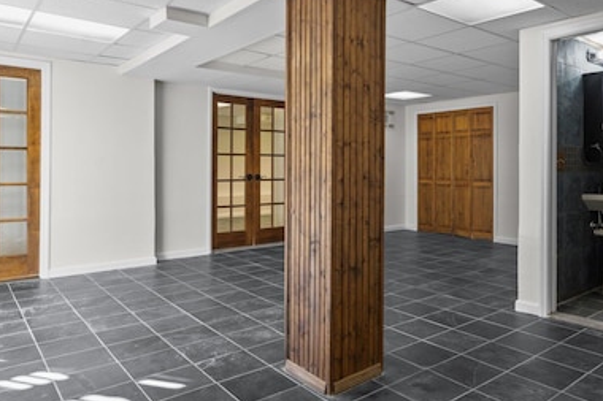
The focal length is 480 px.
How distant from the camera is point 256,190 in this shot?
26.1 ft

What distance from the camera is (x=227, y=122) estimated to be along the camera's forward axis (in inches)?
302

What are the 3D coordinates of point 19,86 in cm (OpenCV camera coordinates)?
(-318, -134, 600)

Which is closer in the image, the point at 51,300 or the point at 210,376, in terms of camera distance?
the point at 210,376

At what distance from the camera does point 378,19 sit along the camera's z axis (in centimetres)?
292

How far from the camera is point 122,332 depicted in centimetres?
415

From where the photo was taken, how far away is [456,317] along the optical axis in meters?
4.04

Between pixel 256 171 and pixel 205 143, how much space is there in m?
0.95

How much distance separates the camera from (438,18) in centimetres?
373

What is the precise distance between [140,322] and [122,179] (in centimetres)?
277

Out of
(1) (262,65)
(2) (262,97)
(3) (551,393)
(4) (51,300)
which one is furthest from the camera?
(2) (262,97)

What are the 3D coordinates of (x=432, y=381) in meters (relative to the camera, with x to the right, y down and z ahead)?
(0.81, 1.09, 2.90)

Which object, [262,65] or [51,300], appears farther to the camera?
[262,65]

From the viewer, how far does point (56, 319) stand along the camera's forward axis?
4572 mm

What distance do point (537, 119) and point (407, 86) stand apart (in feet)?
11.0

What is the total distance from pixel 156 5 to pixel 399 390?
3.32m

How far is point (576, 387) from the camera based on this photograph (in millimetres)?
2686

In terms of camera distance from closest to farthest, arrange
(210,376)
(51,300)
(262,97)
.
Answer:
(210,376), (51,300), (262,97)

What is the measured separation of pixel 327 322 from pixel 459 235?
648 cm

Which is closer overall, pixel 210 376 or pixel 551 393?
pixel 551 393

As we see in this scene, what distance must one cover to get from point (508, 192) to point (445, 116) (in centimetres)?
202

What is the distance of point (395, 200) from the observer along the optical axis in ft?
32.0

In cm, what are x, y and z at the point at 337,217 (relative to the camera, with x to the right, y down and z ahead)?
(22, 10, 279)
